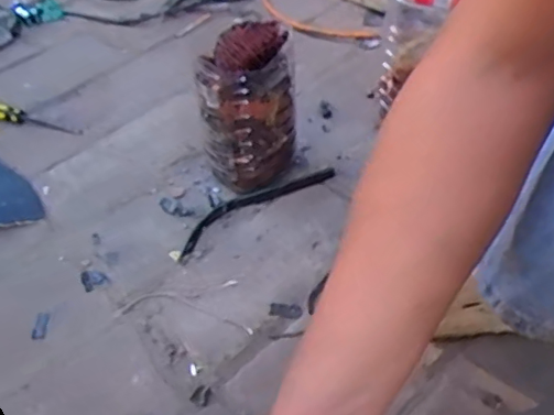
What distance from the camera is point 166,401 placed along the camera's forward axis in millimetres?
494

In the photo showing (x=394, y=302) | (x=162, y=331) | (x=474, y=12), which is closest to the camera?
(x=474, y=12)

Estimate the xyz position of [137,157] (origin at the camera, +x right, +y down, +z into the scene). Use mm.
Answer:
(-167, -59, 728)

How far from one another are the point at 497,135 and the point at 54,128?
630 millimetres

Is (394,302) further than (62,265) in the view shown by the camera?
No

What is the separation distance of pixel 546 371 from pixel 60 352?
402 millimetres

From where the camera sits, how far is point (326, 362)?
330mm

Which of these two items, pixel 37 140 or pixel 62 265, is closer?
pixel 62 265

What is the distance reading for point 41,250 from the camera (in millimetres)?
625

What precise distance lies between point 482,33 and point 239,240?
37.9 centimetres

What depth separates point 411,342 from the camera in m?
0.332

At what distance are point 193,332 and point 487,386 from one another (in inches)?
9.61

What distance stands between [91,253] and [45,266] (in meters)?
0.046

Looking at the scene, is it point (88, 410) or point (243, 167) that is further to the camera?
point (243, 167)

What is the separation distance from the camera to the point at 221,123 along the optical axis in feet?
1.981

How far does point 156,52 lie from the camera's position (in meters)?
0.888

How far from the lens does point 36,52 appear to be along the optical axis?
92.4 cm

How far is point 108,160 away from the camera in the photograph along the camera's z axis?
28.76 inches

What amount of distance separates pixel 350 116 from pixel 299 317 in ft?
0.980

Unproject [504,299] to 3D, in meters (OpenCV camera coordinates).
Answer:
(0.136, 0.055, 0.374)

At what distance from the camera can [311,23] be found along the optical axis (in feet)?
2.956

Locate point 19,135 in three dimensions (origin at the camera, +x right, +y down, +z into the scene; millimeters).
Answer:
(-330, -91, 775)

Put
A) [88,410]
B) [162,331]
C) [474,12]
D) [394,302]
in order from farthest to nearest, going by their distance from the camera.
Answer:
[162,331] → [88,410] → [394,302] → [474,12]
